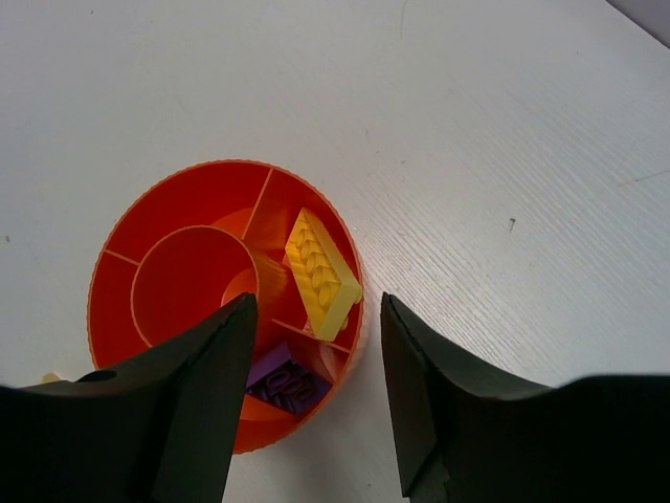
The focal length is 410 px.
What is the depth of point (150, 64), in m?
0.36
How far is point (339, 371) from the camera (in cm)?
19.5
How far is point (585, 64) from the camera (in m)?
0.30
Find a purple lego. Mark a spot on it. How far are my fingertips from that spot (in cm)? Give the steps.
Where the fingertips would meet: pixel (317, 303), depth ≈ 14.9 cm
Purple lego: pixel (280, 381), depth ≈ 21.2 cm
Ahead = object depth - fingertip depth = 21.2 - 14.9 = 6.3 cm
Right of the fingertips ≈ -2.2 cm
Down from the fingertips ≈ 4.8 cm
Total distance = √(ahead² + right² + down²) = √(6.3² + (-2.2)² + 4.8²) = 8.2 cm
